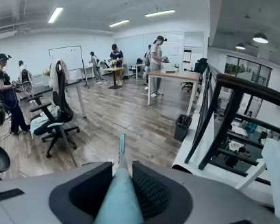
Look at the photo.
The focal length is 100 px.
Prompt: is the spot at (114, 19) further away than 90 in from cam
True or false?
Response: true

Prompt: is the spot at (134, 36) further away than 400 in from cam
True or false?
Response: false

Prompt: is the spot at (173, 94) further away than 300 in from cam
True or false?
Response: false

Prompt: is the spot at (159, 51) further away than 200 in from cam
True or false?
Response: false

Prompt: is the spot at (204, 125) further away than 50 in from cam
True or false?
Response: false

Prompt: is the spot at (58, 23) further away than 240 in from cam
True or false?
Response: false

